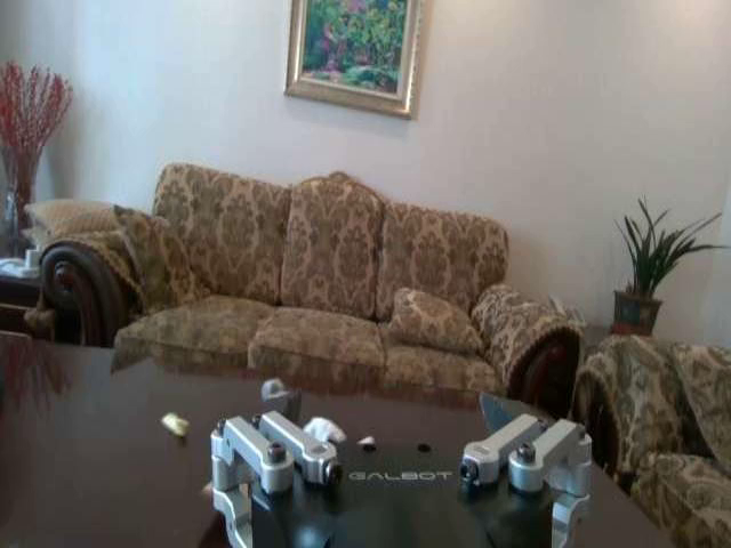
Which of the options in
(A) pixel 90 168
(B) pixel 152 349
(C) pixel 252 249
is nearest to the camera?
(B) pixel 152 349

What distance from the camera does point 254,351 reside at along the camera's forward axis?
152.2 cm

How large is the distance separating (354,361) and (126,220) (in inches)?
43.42

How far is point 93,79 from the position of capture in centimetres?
229.0

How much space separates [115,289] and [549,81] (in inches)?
101.95

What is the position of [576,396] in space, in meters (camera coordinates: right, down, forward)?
(0.885, 0.375, 1.568)

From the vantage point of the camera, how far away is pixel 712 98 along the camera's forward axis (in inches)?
96.11

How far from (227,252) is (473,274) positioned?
140.2 centimetres

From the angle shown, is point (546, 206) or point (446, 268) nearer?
point (446, 268)

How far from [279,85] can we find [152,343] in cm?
143.6

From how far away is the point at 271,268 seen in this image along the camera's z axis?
210.7 cm

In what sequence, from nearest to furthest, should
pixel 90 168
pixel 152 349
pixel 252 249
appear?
pixel 152 349
pixel 252 249
pixel 90 168

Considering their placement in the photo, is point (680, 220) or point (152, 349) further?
point (680, 220)

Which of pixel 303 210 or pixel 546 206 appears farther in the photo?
pixel 546 206

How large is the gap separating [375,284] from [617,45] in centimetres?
197.1

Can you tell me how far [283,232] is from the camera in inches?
84.20

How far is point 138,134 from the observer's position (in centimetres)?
233.1

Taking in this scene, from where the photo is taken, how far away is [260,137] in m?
2.365

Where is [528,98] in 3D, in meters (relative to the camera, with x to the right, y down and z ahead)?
(1.040, -0.879, 2.402)

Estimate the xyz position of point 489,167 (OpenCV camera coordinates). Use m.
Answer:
(0.796, -0.552, 2.434)

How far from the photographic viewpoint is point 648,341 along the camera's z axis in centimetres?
139.2

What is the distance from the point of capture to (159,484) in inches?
26.27

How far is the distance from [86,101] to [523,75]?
2766 millimetres
